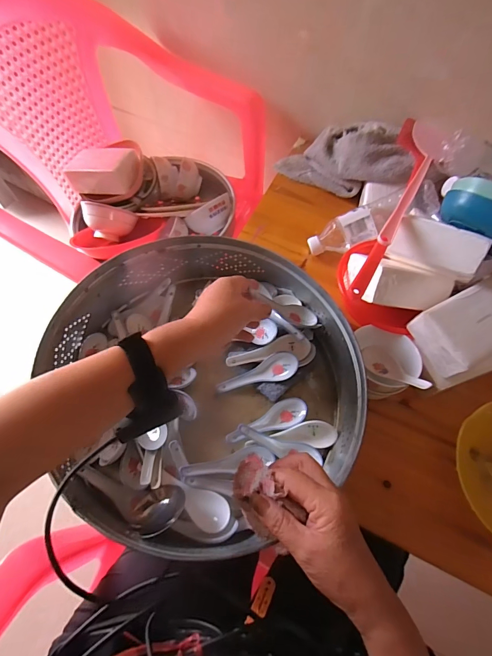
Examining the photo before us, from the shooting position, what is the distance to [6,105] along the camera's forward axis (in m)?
0.65

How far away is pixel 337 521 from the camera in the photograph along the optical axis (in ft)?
0.97

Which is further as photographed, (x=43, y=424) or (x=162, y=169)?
(x=162, y=169)

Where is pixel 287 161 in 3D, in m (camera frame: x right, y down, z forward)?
(0.085, -0.343, 0.732)

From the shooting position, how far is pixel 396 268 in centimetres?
48.8

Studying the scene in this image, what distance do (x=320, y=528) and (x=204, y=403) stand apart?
0.858ft

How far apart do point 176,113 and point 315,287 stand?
2.579 feet

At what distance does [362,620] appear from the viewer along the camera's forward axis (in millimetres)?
281

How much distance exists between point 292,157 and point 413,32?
0.27 meters

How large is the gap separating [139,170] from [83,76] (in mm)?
216

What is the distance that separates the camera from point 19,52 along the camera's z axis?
64.7 centimetres

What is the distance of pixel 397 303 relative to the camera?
50.5 cm

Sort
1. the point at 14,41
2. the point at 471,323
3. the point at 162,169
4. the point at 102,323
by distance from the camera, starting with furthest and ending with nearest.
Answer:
the point at 162,169 > the point at 14,41 > the point at 102,323 > the point at 471,323

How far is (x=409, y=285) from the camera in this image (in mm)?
502

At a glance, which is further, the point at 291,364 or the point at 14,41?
the point at 14,41

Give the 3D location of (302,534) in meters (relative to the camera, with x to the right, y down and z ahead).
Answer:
(0.048, 0.175, 0.302)

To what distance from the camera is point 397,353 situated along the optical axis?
1.657 feet

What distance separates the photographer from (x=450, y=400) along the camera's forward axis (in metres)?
0.54

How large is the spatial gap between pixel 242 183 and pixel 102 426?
717 mm

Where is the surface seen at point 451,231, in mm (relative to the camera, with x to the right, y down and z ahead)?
(276, -129, 478)

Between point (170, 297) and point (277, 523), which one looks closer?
point (277, 523)

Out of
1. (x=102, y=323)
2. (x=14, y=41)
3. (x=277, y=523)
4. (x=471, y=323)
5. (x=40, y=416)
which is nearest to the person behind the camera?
(x=40, y=416)

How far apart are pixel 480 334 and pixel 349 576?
1.103ft
